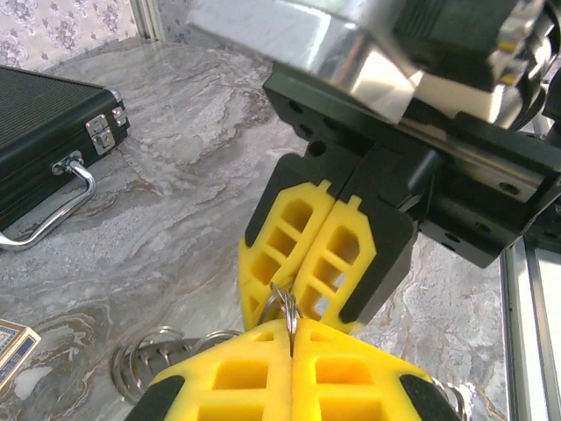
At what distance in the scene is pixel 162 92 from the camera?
1.731ft

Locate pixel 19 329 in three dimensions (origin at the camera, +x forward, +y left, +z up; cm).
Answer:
(23.0, 17.9, -8.0)

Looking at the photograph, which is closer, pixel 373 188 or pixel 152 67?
pixel 373 188

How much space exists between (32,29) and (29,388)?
60.4 centimetres

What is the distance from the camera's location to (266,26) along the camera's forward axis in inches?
2.55

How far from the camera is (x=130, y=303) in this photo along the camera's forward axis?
0.872ft

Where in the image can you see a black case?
(39, 122)

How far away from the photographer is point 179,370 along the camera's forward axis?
66 millimetres

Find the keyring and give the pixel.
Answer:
(287, 307)

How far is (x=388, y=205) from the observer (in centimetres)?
10.4

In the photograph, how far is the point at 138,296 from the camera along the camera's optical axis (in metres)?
0.27

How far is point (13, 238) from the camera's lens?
0.31m

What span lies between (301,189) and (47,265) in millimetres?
275

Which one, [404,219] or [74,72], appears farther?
[74,72]

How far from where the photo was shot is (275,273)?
123 millimetres

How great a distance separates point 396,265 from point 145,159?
36.5 centimetres

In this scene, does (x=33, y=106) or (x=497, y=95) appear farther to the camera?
(x=33, y=106)

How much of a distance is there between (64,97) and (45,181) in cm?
10.2

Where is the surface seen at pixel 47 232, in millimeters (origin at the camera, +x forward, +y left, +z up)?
(313, 218, -20)
